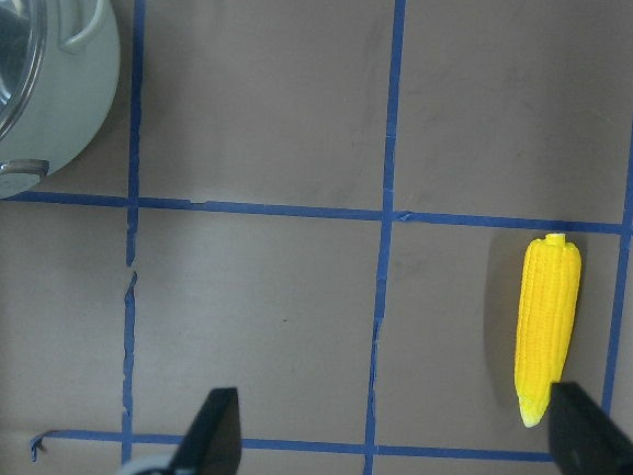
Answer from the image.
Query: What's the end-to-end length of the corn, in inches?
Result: 7.3 in.
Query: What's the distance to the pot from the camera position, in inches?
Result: 14.0 in.
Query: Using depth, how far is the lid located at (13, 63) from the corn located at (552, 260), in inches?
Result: 19.6 in.
